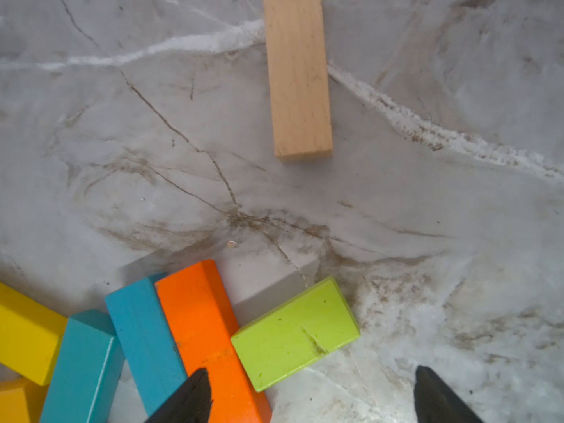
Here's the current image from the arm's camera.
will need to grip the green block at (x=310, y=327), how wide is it 3.1 cm
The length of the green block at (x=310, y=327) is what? 6.1 cm
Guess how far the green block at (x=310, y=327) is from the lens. 13.0 cm
